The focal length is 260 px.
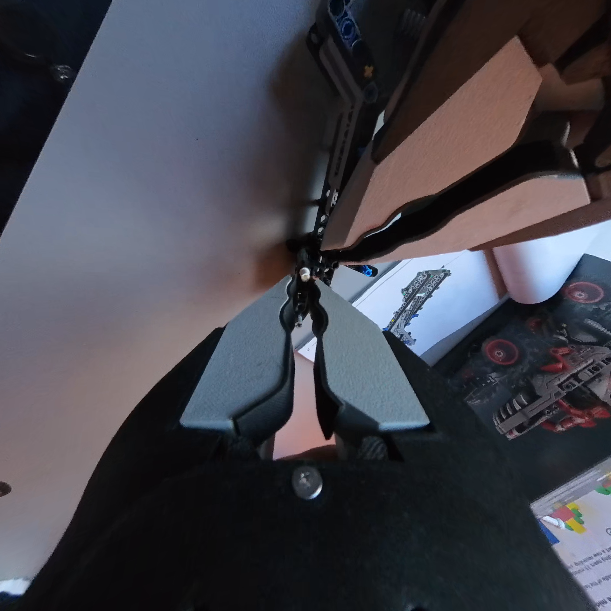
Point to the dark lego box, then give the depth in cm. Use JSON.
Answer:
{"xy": [545, 363], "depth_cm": 23.5}

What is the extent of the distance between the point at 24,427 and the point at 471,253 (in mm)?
420

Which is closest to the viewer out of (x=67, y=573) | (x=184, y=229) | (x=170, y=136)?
(x=67, y=573)

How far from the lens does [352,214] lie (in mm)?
111

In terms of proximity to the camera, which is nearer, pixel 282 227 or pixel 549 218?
pixel 549 218

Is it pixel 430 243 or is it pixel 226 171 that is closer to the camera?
pixel 430 243

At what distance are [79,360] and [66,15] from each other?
20.5 cm

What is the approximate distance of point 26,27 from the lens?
0.119 m

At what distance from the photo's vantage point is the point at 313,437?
0.337 meters

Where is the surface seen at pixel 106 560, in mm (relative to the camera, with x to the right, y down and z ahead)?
(-31, 40, 40)

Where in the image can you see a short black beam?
(300, 305)

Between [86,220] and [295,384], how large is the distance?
218 millimetres

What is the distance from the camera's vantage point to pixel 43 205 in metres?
0.144

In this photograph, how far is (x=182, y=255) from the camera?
17.7cm

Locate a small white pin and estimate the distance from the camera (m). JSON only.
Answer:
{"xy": [303, 273], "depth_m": 0.143}

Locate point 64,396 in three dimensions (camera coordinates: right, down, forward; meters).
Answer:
(-0.201, 0.076, 0.213)

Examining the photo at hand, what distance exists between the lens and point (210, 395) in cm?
7.1

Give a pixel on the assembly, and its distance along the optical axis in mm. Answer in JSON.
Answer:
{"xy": [344, 142], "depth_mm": 132}

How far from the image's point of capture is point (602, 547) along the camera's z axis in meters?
0.270

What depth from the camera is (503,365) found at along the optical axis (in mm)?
260

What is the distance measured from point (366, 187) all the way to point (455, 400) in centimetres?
7.7
